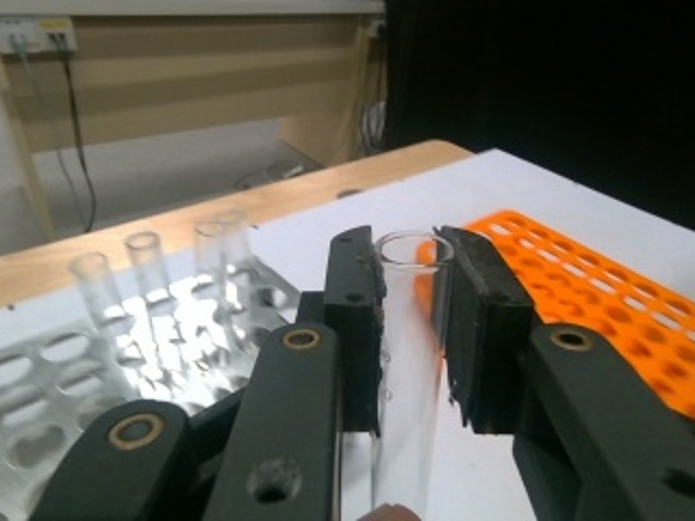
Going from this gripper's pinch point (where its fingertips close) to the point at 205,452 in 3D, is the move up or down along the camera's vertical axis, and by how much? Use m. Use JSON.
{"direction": "down", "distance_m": 0.020}

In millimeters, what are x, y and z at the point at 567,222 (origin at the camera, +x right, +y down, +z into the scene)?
(239, -41, 504)

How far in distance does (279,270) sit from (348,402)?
31.8cm

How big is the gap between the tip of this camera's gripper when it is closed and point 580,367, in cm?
5.2

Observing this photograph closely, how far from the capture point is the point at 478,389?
0.276ft

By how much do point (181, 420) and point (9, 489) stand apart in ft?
0.49

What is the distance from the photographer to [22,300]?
0.37m

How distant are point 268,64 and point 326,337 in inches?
67.85

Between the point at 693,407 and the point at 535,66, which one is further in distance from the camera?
the point at 535,66

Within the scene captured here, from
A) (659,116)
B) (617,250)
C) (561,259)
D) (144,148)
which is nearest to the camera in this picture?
(561,259)

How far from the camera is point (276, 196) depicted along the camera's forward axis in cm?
54.5

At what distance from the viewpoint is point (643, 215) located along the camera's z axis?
528 mm

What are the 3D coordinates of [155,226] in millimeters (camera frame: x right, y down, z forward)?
(-192, -34, 474)

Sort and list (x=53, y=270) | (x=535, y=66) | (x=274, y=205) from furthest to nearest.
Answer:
(x=535, y=66), (x=274, y=205), (x=53, y=270)

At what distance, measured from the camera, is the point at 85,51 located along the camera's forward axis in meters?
1.29

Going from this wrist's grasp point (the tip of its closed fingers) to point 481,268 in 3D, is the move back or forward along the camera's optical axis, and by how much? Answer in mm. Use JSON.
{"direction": "back", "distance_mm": 23}

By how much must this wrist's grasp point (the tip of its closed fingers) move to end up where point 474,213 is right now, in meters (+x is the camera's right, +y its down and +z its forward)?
(0.125, -0.058, 0.392)

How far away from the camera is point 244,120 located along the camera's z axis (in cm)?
169.4

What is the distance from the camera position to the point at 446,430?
28.0 cm

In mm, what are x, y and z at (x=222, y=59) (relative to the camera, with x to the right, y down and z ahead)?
(-404, -650, 1529)

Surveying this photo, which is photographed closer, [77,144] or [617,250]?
[617,250]

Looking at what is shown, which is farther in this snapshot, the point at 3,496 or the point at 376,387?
the point at 3,496

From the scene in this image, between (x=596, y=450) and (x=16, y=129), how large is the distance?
1.60 m

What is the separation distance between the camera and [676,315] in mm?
311

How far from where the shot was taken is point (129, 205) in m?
1.79

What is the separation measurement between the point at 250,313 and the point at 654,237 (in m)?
0.45

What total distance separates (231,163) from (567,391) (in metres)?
2.22
